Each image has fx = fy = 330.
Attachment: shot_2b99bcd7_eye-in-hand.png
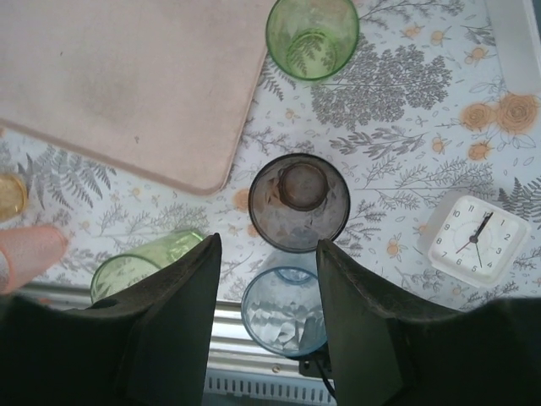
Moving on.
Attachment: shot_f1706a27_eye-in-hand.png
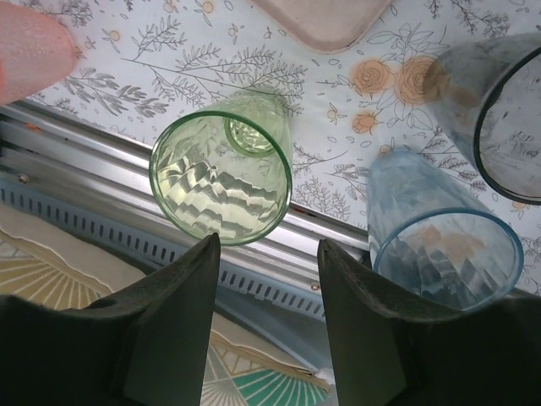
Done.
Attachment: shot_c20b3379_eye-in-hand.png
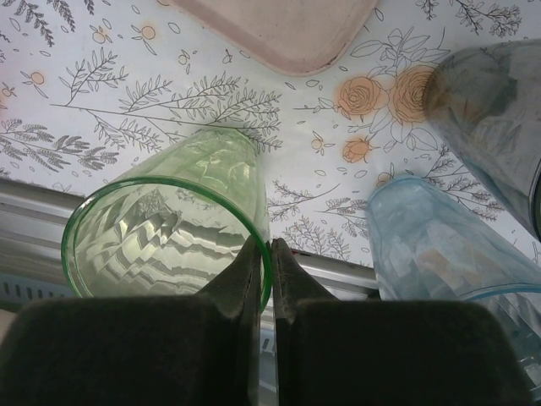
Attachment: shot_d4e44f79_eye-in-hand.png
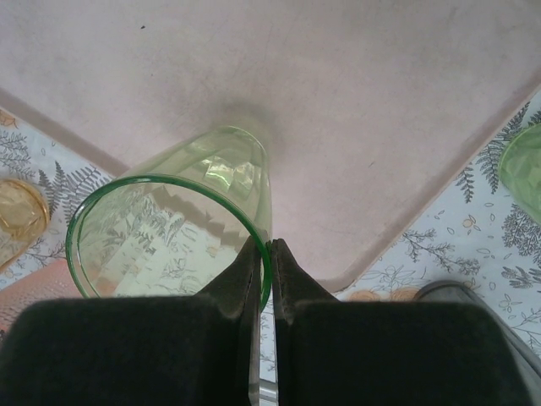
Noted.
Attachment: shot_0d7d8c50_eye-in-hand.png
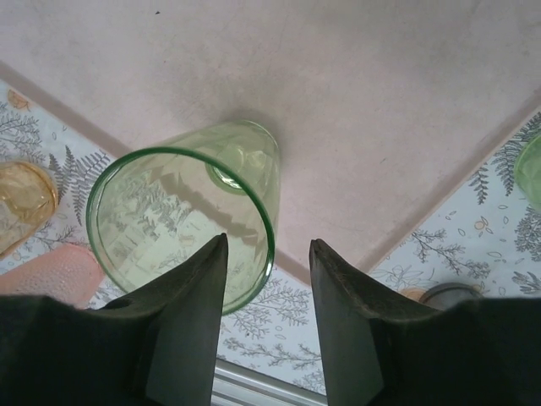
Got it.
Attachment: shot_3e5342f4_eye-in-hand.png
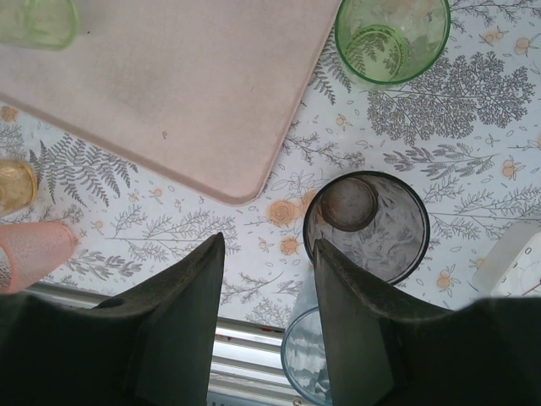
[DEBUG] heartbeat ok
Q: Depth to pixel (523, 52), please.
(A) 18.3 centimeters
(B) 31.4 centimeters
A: (B) 31.4 centimeters
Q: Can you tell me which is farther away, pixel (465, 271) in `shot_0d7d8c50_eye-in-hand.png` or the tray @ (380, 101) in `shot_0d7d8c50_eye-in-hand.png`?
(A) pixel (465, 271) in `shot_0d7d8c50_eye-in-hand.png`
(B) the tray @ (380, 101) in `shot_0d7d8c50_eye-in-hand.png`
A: (A) pixel (465, 271) in `shot_0d7d8c50_eye-in-hand.png`
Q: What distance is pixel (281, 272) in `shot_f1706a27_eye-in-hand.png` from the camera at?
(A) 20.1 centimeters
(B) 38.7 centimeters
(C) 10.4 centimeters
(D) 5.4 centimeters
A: (B) 38.7 centimeters
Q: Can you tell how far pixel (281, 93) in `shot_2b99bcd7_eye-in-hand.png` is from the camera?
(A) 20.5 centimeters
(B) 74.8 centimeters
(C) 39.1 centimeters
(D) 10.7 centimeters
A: (C) 39.1 centimeters
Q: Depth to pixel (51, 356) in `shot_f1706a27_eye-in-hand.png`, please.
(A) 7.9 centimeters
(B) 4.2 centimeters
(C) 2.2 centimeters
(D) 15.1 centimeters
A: (B) 4.2 centimeters
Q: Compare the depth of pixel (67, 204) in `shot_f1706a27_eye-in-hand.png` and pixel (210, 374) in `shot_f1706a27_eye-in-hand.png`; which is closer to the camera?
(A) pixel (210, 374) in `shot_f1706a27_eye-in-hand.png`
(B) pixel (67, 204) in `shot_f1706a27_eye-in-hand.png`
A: (A) pixel (210, 374) in `shot_f1706a27_eye-in-hand.png`
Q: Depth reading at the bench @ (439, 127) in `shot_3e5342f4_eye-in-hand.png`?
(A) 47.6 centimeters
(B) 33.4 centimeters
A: (B) 33.4 centimeters
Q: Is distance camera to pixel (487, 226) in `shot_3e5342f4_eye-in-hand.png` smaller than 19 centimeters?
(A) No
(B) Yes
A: (A) No
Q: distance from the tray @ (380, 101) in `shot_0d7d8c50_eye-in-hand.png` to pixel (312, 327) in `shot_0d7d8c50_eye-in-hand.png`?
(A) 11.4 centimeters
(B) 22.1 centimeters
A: (B) 22.1 centimeters
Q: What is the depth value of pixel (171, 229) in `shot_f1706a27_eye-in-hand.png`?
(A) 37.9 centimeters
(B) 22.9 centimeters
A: (A) 37.9 centimeters
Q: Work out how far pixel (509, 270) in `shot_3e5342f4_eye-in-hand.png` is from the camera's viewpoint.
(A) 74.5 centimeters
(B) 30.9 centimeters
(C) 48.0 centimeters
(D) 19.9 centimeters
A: (B) 30.9 centimeters
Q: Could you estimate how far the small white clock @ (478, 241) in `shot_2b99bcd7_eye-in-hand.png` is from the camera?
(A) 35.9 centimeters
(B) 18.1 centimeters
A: (A) 35.9 centimeters
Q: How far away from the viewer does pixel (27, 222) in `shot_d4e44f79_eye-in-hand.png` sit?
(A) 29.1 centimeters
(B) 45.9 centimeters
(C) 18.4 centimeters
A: (A) 29.1 centimeters
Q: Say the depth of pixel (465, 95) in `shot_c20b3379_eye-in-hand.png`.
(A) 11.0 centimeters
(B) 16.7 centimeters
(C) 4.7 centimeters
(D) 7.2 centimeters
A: (B) 16.7 centimeters
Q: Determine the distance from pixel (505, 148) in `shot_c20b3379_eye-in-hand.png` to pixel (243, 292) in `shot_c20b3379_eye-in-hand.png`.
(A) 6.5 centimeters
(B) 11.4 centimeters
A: (B) 11.4 centimeters
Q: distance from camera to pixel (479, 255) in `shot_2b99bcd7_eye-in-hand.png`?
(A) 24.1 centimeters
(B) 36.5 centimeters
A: (B) 36.5 centimeters
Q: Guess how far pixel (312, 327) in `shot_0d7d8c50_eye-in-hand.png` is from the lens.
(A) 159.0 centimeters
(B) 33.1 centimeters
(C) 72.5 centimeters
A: (B) 33.1 centimeters
